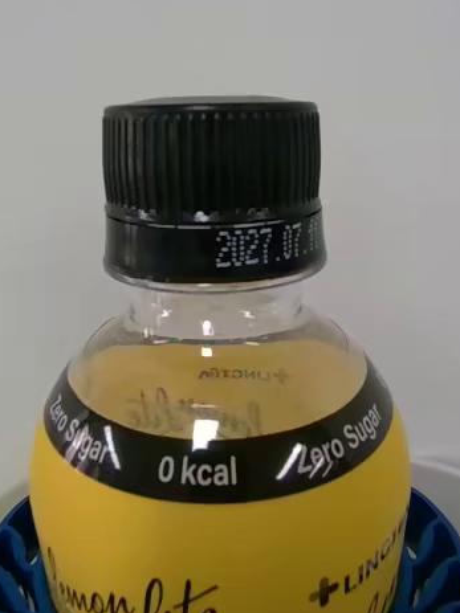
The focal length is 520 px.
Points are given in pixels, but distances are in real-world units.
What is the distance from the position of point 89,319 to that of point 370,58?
0.828 feet

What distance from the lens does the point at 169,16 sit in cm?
27.2

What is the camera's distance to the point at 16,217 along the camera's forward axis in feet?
1.179

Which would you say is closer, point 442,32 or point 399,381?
point 442,32

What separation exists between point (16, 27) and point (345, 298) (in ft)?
0.836

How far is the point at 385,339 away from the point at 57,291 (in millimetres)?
231

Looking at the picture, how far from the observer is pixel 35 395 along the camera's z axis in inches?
17.17

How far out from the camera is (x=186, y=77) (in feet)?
0.935

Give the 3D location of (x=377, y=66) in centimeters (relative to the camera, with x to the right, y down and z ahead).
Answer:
(7.5, -12.2, 26.2)

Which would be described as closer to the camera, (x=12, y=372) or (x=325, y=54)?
(x=325, y=54)

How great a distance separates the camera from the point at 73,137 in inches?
12.54

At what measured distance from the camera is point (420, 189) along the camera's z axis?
28.6 centimetres

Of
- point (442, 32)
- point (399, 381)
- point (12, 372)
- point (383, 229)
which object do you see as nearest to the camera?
point (442, 32)

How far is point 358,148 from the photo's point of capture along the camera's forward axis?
284 mm

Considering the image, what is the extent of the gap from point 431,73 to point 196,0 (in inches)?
4.93

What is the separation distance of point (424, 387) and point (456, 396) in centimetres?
2.2

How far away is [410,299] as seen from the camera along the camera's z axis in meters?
0.321

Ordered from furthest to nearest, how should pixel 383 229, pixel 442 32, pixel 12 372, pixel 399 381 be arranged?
1. pixel 12 372
2. pixel 399 381
3. pixel 383 229
4. pixel 442 32

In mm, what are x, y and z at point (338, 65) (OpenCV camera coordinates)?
(56, -124, 265)

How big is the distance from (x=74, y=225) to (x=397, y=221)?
0.206 meters

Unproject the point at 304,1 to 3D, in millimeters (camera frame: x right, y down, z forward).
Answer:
(37, -151, 254)

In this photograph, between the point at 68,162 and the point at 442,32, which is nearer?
the point at 442,32

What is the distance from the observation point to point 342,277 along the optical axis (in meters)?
0.323
